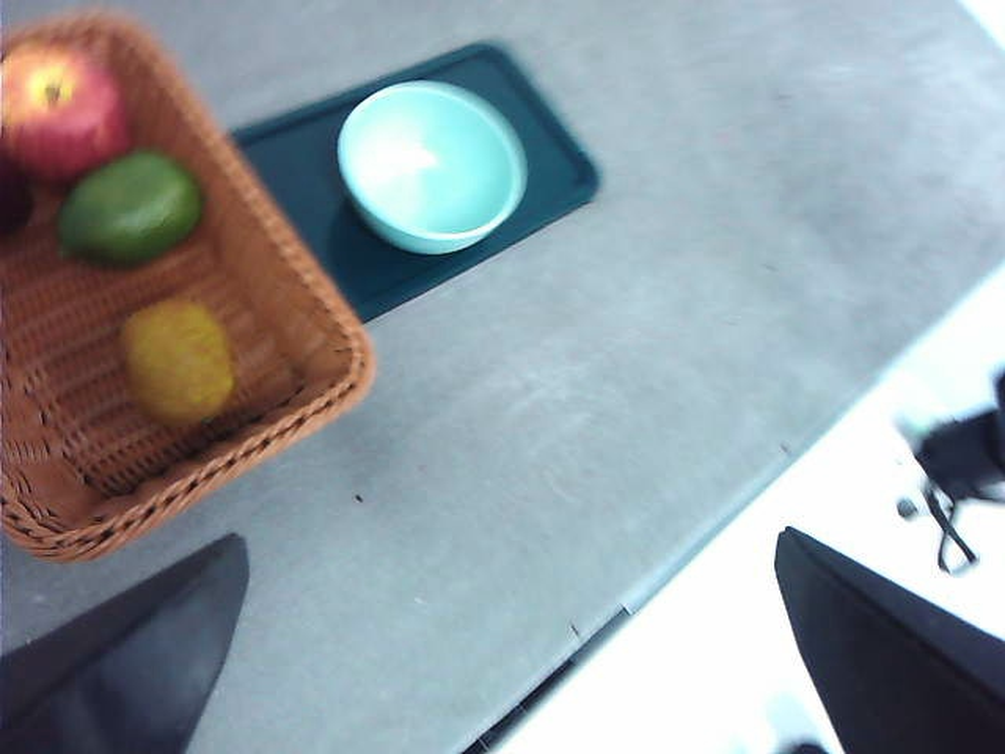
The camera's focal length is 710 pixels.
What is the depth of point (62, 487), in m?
0.376
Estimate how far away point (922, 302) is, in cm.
64.2
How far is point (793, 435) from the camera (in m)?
0.548
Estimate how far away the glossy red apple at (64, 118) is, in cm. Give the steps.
True size ~ 8.1 cm
Endpoints: (64, 44), (64, 181)
Size in the image = 181 - 44 = 137 px
Distance from the camera = focal length * true size / size in the image = 710 * 8.1 / 137 = 42.0 cm
